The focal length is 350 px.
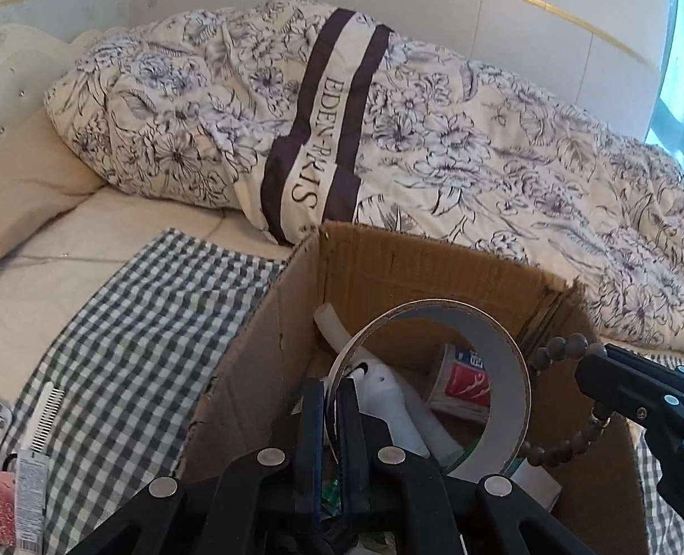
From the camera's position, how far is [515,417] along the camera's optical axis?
11.7cm

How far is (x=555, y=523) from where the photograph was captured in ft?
0.156

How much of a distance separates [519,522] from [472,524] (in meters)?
0.012

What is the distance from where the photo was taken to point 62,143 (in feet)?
1.583

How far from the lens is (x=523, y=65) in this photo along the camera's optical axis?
0.857 meters

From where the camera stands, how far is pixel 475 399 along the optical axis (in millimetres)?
253

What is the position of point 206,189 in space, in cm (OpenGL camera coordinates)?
(-19.2, 12.9, -46.2)

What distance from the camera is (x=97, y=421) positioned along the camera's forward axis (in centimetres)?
23.1

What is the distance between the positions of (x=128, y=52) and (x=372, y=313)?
0.676m

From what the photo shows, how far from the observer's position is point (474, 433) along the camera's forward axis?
27.4 centimetres

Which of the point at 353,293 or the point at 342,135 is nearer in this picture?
the point at 353,293

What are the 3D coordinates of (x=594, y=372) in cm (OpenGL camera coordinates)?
(10.6, -3.7, -11.2)

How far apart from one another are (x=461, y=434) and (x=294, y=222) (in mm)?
304

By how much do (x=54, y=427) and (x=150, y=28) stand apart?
0.831 meters

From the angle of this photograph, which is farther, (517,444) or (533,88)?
(533,88)

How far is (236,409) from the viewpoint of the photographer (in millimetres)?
160

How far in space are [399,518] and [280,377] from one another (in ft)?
0.587

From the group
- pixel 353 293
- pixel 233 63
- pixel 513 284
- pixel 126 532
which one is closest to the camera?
pixel 126 532

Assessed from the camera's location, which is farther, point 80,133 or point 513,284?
point 80,133

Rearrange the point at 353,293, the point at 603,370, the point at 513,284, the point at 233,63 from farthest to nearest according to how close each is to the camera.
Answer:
the point at 233,63
the point at 353,293
the point at 513,284
the point at 603,370

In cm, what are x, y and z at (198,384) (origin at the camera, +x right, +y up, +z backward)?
(-13.2, -9.7, -28.9)

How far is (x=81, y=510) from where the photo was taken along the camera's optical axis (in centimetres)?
16.6

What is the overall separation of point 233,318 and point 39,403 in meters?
0.236
